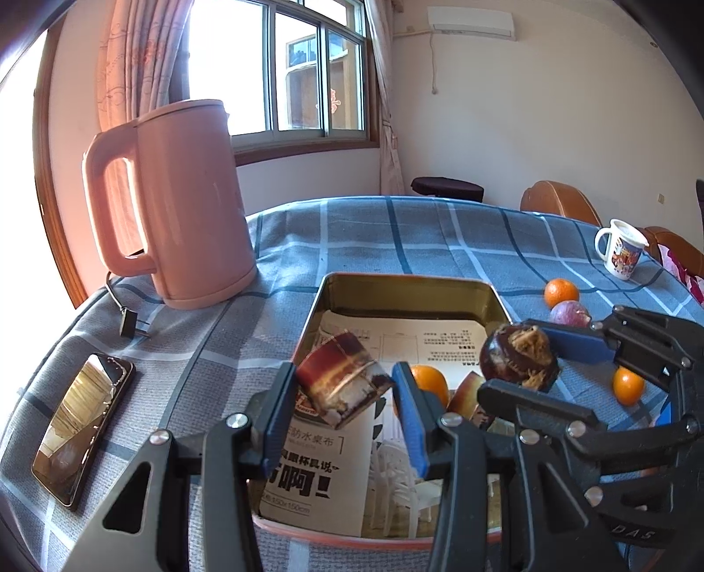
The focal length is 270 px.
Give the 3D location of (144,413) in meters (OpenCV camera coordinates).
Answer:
(-0.156, 0.088, 0.153)

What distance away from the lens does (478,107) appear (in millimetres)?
1699

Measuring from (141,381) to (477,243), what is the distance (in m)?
0.461

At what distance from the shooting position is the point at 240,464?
0.062 meters

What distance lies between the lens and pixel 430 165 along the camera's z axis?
2.224 metres

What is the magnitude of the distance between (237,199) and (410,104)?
8.298ft

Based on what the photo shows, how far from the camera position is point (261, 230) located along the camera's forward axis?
39.4 centimetres

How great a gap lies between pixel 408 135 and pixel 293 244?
2.429m

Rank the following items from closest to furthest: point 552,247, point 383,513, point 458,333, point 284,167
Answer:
1. point 383,513
2. point 458,333
3. point 552,247
4. point 284,167

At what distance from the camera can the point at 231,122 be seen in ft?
3.272

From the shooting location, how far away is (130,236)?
664mm

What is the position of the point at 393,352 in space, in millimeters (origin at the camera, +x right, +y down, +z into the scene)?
(40, 42, 216)

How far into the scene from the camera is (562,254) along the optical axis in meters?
0.373

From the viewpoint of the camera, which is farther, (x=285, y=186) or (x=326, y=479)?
(x=285, y=186)

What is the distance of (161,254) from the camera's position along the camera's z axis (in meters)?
0.242

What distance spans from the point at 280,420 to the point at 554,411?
0.100 meters

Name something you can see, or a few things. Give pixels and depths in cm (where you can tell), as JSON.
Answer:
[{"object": "phone", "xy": [84, 429]}, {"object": "pink kettle", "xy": [176, 206], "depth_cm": 22.7}, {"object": "purple fruit", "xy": [570, 313], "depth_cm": 17.8}, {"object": "reddish fruit slice", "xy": [469, 394], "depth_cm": 14.0}, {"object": "white mug", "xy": [619, 249]}, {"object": "paper-lined tin tray", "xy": [408, 283], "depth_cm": 23.0}]

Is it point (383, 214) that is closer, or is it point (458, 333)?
point (458, 333)
